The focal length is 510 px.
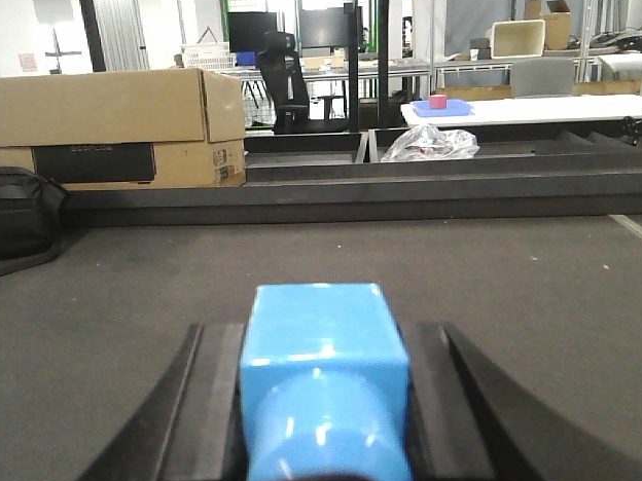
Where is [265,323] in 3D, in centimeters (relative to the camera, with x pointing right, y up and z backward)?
(-1.1, -1.6, -10.1)

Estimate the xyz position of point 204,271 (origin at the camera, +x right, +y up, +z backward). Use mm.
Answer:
(-179, -48, -781)

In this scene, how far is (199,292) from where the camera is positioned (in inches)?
28.45

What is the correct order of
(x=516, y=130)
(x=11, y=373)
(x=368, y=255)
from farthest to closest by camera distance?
(x=516, y=130) → (x=368, y=255) → (x=11, y=373)

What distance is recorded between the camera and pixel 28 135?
0.946 m

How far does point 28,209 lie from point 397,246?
620 millimetres

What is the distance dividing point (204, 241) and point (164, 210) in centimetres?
12.5

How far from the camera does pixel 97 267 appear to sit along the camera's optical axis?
0.819 m

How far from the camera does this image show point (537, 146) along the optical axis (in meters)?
1.614

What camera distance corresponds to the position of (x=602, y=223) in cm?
85.8

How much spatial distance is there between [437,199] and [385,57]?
3.286ft

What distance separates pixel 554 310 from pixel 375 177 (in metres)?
0.583

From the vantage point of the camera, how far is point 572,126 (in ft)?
5.686

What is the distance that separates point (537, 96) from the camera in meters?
2.720

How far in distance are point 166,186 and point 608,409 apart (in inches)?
30.85

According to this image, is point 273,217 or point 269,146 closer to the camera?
point 273,217

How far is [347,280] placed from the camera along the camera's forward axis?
73.0cm

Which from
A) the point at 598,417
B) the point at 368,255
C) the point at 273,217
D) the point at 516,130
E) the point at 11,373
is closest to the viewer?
the point at 598,417

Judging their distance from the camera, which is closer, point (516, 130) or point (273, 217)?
point (273, 217)

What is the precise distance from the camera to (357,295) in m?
0.112

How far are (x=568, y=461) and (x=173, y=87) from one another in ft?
3.050

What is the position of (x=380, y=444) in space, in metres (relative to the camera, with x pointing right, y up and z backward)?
(0.009, -0.030, -0.077)

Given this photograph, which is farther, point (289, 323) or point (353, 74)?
point (353, 74)
